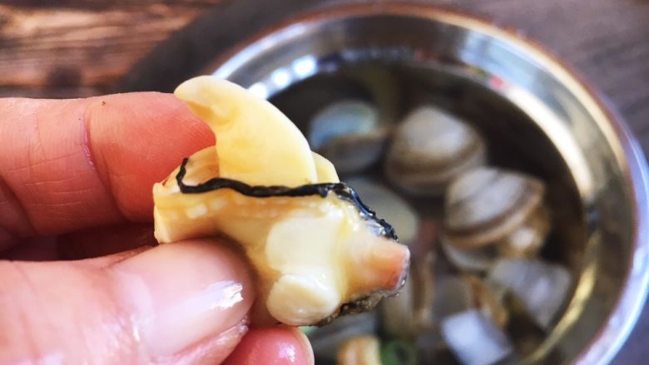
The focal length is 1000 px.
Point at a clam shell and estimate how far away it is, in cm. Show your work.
Pixel: (491, 207)
Endpoints: (444, 219), (543, 194)
Size in the image = √((543 - 444)² + (219 - 194)²) = 102 px
Actual size ≈ 3.5 cm
Distance from the camera = focal length × actual size / size in the image = 1000 × 3.5 / 102 = 34.3 cm
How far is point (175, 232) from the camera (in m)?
0.20
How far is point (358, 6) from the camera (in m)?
0.34
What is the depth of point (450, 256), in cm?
35.2
